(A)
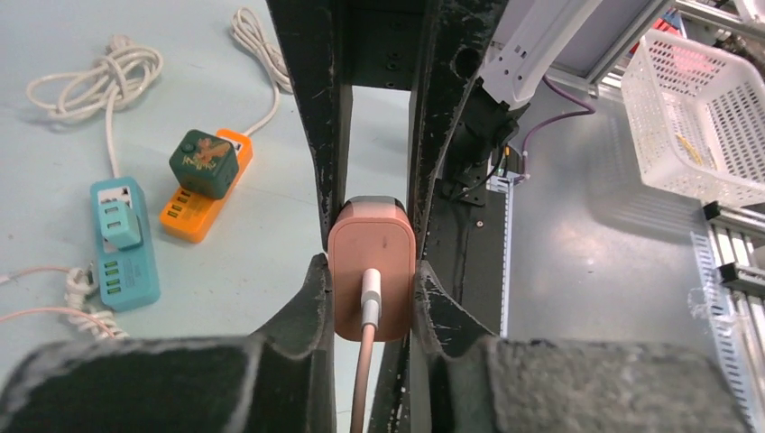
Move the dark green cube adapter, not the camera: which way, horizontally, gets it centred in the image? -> right
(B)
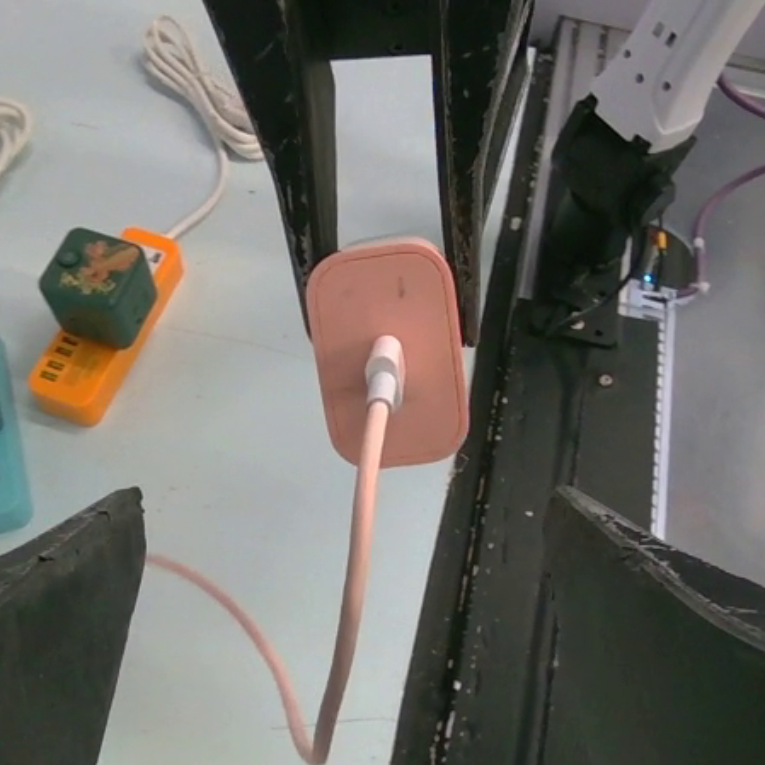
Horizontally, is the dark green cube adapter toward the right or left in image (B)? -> left
